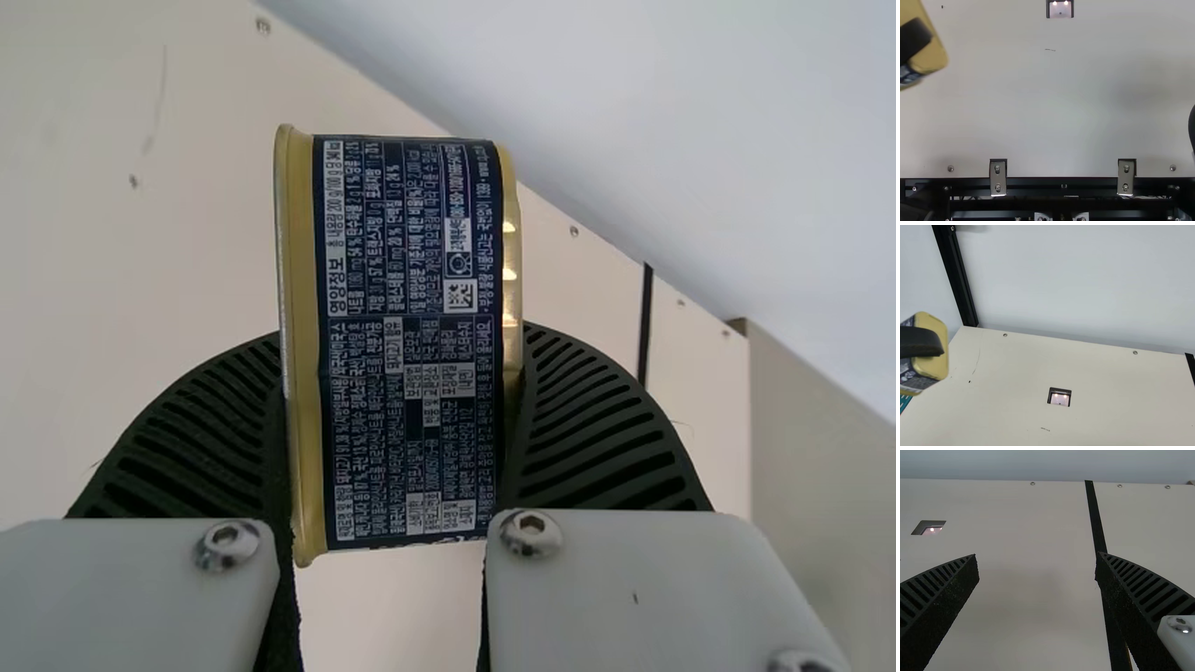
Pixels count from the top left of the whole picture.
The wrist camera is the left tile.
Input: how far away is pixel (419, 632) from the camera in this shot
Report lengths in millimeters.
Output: 501mm
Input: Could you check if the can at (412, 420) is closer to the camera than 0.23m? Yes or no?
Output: yes
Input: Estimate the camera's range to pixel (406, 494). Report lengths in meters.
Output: 0.108m
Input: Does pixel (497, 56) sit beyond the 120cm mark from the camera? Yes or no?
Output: no
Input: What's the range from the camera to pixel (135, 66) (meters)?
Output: 0.450m
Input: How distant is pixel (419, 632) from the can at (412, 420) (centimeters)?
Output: 47.5cm
